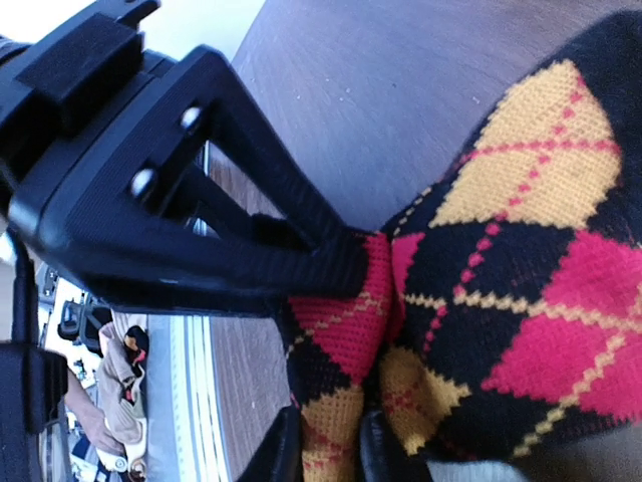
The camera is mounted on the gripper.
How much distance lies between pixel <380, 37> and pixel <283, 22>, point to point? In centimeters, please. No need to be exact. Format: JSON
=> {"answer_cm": 20}
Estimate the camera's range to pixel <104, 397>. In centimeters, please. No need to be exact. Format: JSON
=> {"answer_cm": 49}
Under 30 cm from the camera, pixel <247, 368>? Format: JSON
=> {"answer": true}
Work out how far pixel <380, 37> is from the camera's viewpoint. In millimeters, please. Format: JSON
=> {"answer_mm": 141}
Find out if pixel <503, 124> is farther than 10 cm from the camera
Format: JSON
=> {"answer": false}
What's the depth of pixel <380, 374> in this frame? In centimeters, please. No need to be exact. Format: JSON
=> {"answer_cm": 9}
